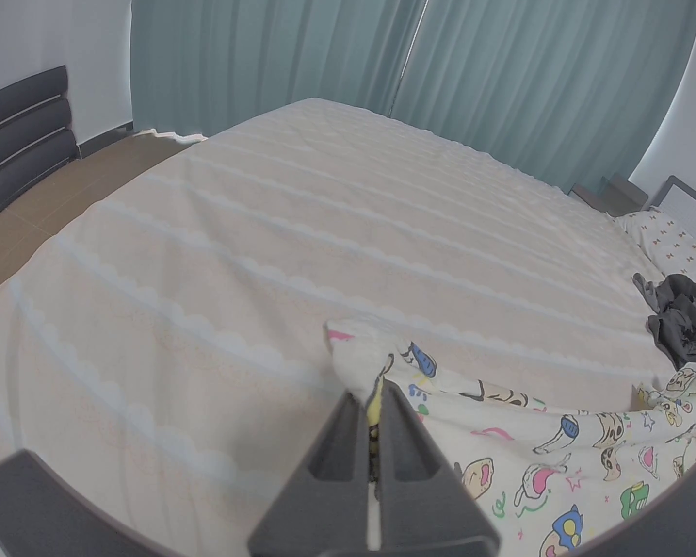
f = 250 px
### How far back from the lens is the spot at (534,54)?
0.706 m

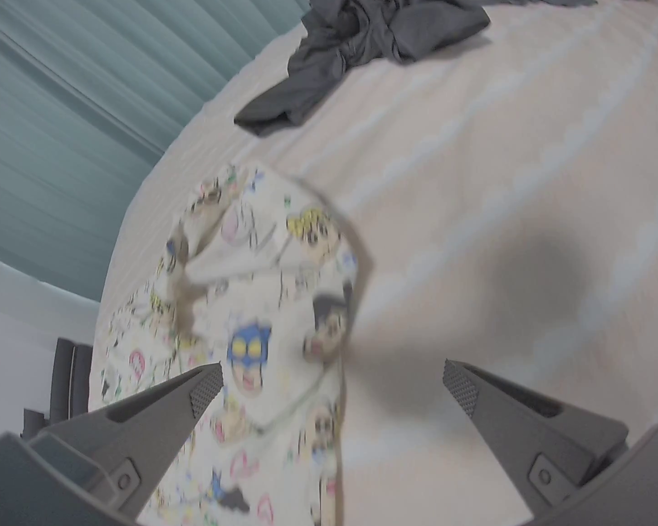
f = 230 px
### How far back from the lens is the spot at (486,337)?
0.098 m

